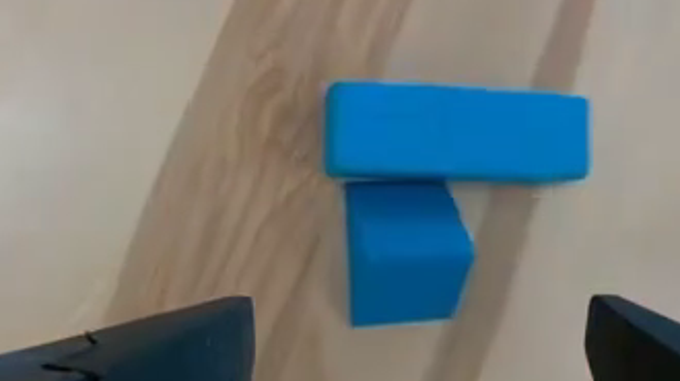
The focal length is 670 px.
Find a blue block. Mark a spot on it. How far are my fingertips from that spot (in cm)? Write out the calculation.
Where the fingertips would meet: at (422, 330), depth ≈ 11.0 cm
Blue block: at (444, 132), depth ≈ 18.5 cm
Forward = object depth - fingertip depth = 18.5 - 11.0 = 7.5 cm
Right of the fingertips ≈ 1.3 cm
Down from the fingertips ≈ -4.1 cm
Total distance = √(forward² + right² + down²) = √(7.5² + 1.3² + (-4.1)²) = 8.6 cm
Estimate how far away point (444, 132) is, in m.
0.18
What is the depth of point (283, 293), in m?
0.19
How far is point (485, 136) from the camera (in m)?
0.19
